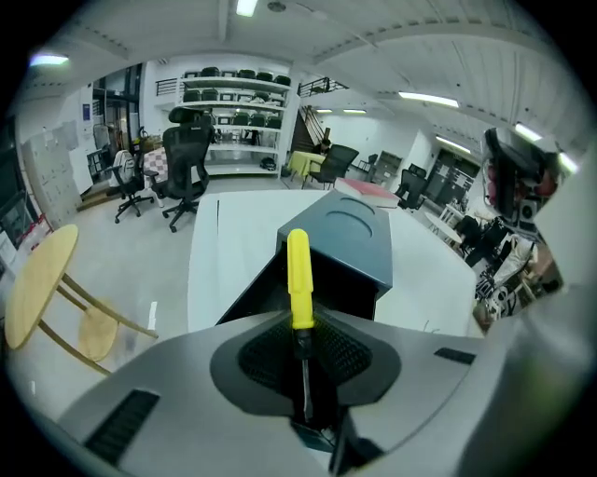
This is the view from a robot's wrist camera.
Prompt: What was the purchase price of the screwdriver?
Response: The purchase price of the screwdriver cannot be determined from the photo.

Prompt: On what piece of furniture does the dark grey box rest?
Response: The dark grey box rests on the white table.

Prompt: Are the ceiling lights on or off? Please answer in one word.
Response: On

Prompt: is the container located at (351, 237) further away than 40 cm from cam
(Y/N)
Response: N

